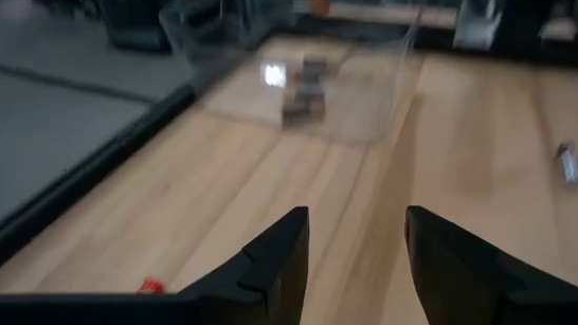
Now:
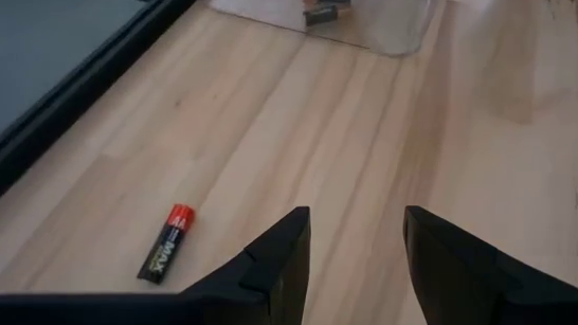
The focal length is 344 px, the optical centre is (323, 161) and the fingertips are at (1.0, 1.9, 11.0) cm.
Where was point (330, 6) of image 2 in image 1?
[306, 104]
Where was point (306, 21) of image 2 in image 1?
[283, 117]
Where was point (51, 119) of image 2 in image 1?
[46, 206]
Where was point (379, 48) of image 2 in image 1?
[349, 135]
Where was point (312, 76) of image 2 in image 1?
[289, 161]
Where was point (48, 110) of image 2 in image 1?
[44, 200]
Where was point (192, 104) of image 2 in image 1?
[178, 187]
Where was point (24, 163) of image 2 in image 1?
[14, 249]
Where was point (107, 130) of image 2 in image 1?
[97, 215]
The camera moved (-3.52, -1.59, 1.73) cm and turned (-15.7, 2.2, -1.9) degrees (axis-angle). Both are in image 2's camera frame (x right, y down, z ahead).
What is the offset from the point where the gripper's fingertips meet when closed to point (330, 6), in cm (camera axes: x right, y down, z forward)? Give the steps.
In image 1: (306, 104)
Lens distortion: small
With the camera's turn undone = (306, 104) rotated by (15.7, -2.2, 1.9) degrees = (294, -1)
Disparity in x = 294 - 330 = -36 px
Pixels from centre = 294 - 323 = -29 px
Depth = (focal length * move right - pixels from centre * move ahead) / disparity = (344 * (-3.52) - (-29) * 1.73) / (-36) = (-1210.88 - (-50.17)) / (-36) = -1160.71 / (-36) = 32.2 cm
Right of the camera = (x - centre x) * depth / focal length = (330 - 323) * 32.2 / 344 = 0.7 cm
Down from the camera = (y - centre y) * depth / focal length = (6 - 161) * 32.2 / 344 = -14.5 cm
Offset = (right, down, depth) - fingertips = (0.7, -14.5, 32.2) - (1.0, 1.9, 11.0) = (-0.3, -16.4, 21.2) cm
If I closed now, would that point be between the fingertips? no
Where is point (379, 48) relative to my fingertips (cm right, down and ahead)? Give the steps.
In image 1: (349, 135)
Lens distortion: small
With the camera's turn undone = (349, 135) rotated by (15.7, -2.2, 1.9) degrees = (339, 37)
Disparity in x = 339 - 379 = -40 px
Pixels from centre = 339 - 323 = 16 px
Depth = (focal length * move right - pixels from centre * move ahead) / disparity = (344 * (-3.52) - 16 * 1.73) / (-40) = (-1210.88 - 27.68) / (-40) = -1238.56 / (-40) = 31.0 cm
Right of the camera = (x - centre x) * depth / focal length = (379 - 323) * 31.0 / 344 = 5.0 cm
Down from the camera = (y - centre y) * depth / focal length = (48 - 161) * 31.0 / 344 = -10.2 cm
Offset = (right, down, depth) - fingertips = (5.0, -10.2, 31.0) - (1.0, 1.9, 11.0) = (4.0, -12.1, 20.0) cm
If I closed now, would that point be between the fingertips? no
